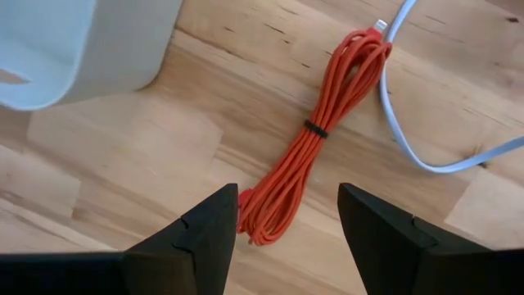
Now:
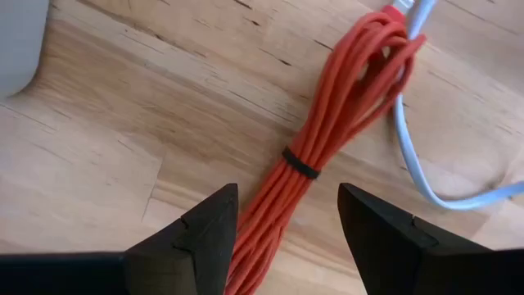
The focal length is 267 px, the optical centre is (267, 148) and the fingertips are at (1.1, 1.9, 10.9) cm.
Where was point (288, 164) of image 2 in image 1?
[306, 130]
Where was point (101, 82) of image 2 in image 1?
[192, 80]
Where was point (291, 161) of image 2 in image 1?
[309, 126]
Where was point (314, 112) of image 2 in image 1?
[322, 94]
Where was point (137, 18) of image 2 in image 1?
[216, 41]
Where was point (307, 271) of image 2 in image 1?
[322, 222]
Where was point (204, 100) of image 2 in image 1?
[253, 90]
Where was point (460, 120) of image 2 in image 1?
[433, 103]
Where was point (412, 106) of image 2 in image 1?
[394, 93]
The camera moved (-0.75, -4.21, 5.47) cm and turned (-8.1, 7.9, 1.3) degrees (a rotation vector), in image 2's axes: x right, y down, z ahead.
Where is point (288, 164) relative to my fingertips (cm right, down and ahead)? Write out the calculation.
Same point in image 1: (306, 130)
Lens distortion: small
Corrected for the turn = (306, 130) rotated by (8.1, -7.9, -1.3) degrees = (268, 91)
Disparity in y = 91 − 164 = -73 px
Pixels from centre = 91 − 148 = -57 px
Depth = (focal length × move down − pixels from centre × move ahead) ÷ disparity = (267 × (-4.21) − (-57) × 5.47) ÷ (-73) = (-1124.07 − (-311.79)) ÷ (-73) = -812.28 ÷ (-73) = 11.1 cm
Right of the camera = (x − centre x) × depth ÷ focal length = (288 − 267) × 11.1 ÷ 267 = 0.9 cm
Down from the camera = (y − centre y) × depth ÷ focal length = (164 − 148) × 11.1 ÷ 267 = 0.7 cm
Offset = (right, down, depth) − fingertips = (0.9, 0.7, 11.1) − (1.1, 1.9, 10.9) = (-0.2, -1.2, 0.2) cm
Is that point where the fingertips would close? maybe
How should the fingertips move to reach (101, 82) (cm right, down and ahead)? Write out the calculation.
Same point in image 1: (192, 80)
Lens distortion: small
Corrected for the turn = (192, 80) rotated by (8.1, -7.9, -1.3) degrees = (143, 35)
Disparity in y = 35 − 82 = -47 px
Pixels from centre = 35 − 148 = -113 px
Depth = (focal length × move down − pixels from centre × move ahead) ÷ disparity = (267 × (-4.21) − (-113) × 5.47) ÷ (-47) = (-1124.07 − (-618.11)) ÷ (-47) = -505.96 ÷ (-47) = 10.8 cm
Right of the camera = (x − centre x) × depth ÷ focal length = (101 − 267) × 10.8 ÷ 267 = -6.7 cm
Down from the camera = (y − centre y) × depth ÷ focal length = (82 − 148) × 10.8 ÷ 267 = -2.7 cm
Offset = (right, down, depth) − fingertips = (-6.7, -2.7, 10.8) − (1.1, 1.9, 10.9) = (-7.8, -4.6, -0.1) cm
Is that point where the fingertips would close? no
